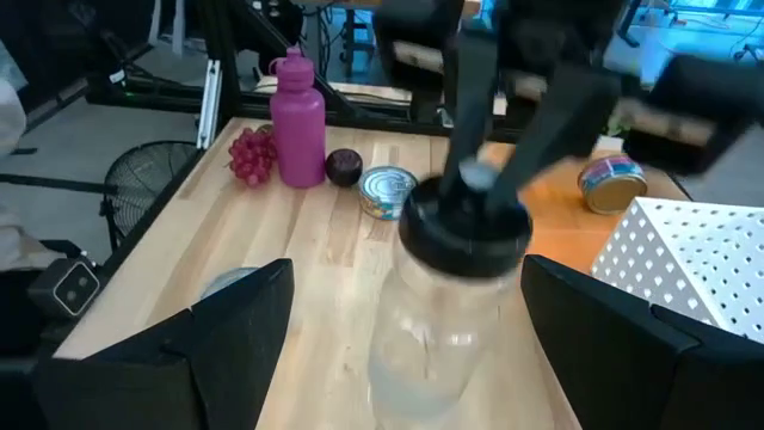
With one ping from a sonar on the camera, would it pick up the echo off the can at pixel (388, 183) after the one off the black lid at pixel (470, 244)?
Answer:
yes
A time-of-flight sensor at the camera times light round trips. Which gives the longer round trip: the pink bottle at pixel (299, 111) or the black lid at pixel (470, 244)?
Answer:
the pink bottle
Which side edge of the image does the pink bottle at pixel (299, 111) manage to be nearer to than the black lid at pixel (470, 244), left or right?
Answer:
left
